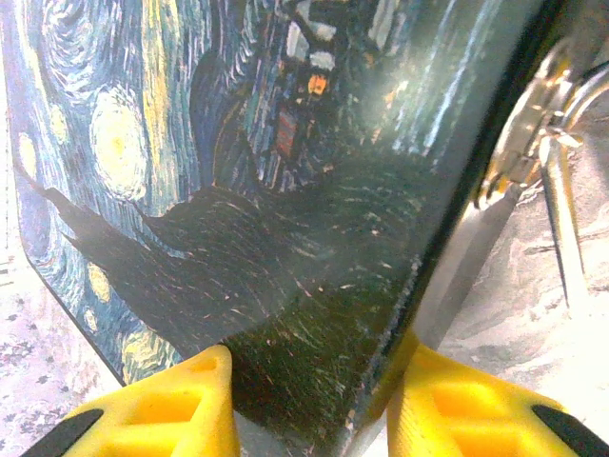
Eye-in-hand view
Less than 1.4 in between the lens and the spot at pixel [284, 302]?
No.

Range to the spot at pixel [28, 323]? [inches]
About 22.0 in.

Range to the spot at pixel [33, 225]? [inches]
About 5.9 in.

